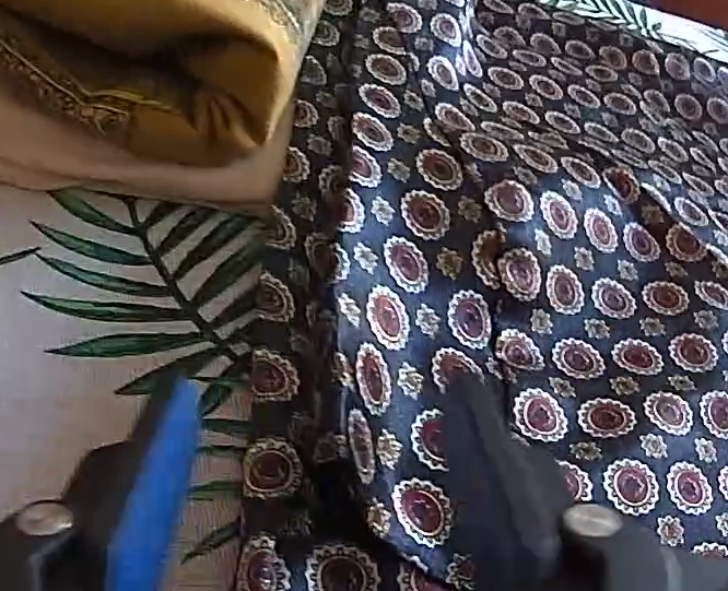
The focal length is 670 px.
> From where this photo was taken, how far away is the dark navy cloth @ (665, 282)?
20.9 centimetres or so.
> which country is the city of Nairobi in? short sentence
Nairobi is in Kenya.
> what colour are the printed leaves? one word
Green
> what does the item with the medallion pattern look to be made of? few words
Smooth, slightly shiny fabric
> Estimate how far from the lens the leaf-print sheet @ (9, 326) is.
Close to 14.8 centimetres.
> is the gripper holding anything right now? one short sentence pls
No, the jaws are open with nothing held between them.
